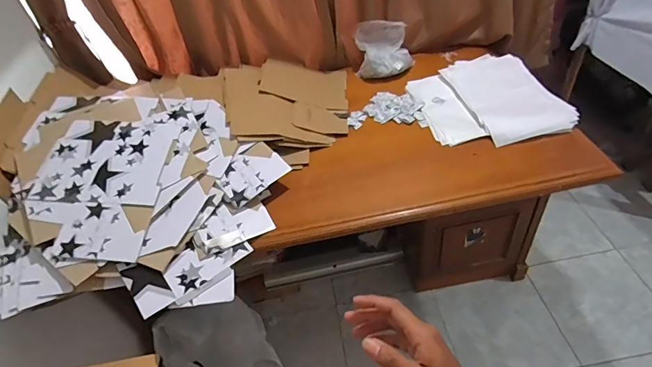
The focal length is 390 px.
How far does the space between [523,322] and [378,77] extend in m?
1.110

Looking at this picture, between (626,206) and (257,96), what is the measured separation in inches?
70.52

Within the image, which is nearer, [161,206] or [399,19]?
[161,206]

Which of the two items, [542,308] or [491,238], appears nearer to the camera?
[491,238]

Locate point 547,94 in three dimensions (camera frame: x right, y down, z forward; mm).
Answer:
(705, -286, 1247)

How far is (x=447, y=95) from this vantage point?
4.366ft

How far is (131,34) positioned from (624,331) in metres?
2.150

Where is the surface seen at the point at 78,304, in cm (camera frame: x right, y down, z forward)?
(-80.9, 39.4, 127.6)

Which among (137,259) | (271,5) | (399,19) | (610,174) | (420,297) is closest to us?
(137,259)

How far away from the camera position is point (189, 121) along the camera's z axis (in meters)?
1.177

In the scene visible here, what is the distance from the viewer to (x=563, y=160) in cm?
112.0

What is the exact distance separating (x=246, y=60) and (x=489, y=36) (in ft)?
3.091

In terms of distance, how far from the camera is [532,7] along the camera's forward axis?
1.476 m

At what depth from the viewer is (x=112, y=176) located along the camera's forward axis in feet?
3.426

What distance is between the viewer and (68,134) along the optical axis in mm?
1133

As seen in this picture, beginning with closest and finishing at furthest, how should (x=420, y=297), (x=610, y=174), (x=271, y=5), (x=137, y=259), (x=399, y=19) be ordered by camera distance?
(x=137, y=259) < (x=610, y=174) < (x=271, y=5) < (x=399, y=19) < (x=420, y=297)

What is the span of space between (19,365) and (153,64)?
3.585 feet

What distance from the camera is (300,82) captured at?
4.668 feet

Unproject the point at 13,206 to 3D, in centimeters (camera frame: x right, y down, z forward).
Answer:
(-86.1, 6.1, 106.1)

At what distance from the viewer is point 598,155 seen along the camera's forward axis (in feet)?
3.538

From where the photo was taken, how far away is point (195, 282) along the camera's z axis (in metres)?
0.927

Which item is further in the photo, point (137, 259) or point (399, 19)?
point (399, 19)

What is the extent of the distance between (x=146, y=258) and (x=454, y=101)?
1045 mm
